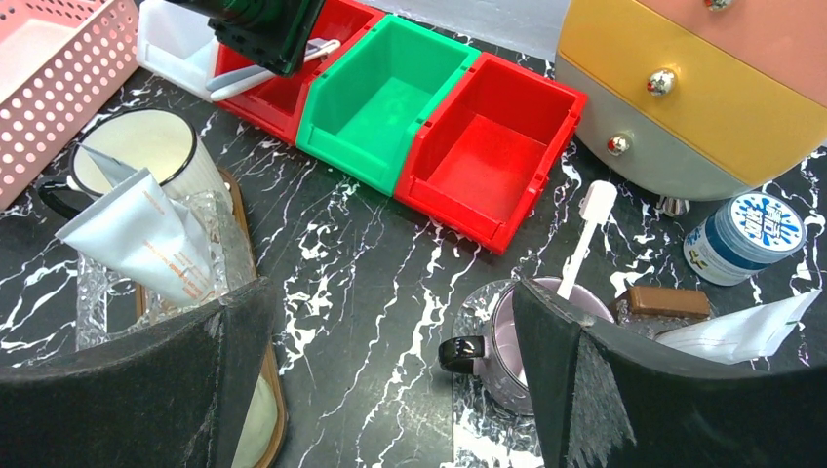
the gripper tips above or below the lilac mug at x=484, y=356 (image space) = above
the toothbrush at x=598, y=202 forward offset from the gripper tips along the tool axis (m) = 0.11
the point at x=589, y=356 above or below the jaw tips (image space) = below
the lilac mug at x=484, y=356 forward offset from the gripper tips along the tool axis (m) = 0.04
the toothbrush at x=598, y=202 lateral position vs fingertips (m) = right by 0.13
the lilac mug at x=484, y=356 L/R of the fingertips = right
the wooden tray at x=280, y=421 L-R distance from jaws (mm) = left by 91
